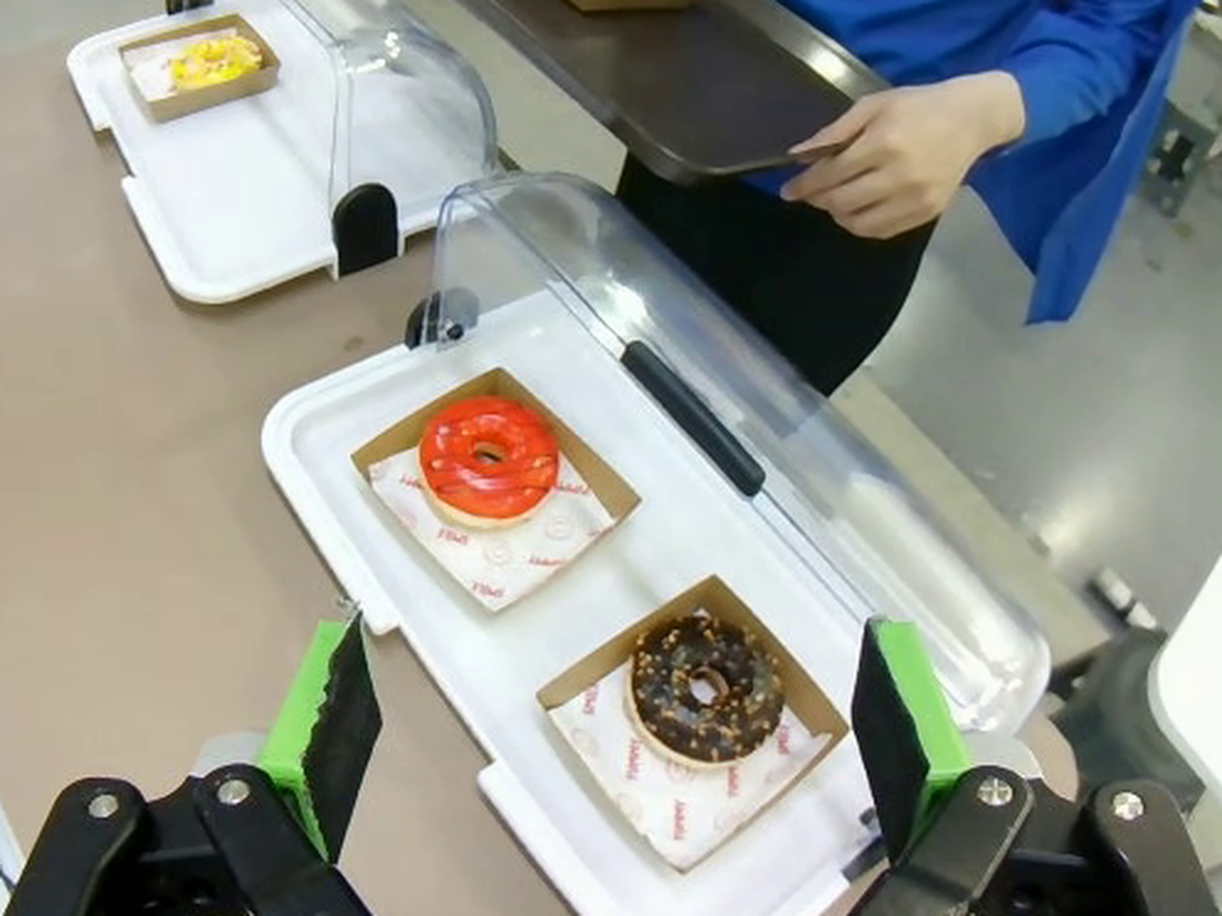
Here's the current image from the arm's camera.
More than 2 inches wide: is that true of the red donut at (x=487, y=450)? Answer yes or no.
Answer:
yes
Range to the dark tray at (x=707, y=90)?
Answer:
around 23.9 inches
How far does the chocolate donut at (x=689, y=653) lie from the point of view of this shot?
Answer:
around 20.0 inches
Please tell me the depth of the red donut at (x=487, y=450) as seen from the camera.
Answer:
around 22.5 inches
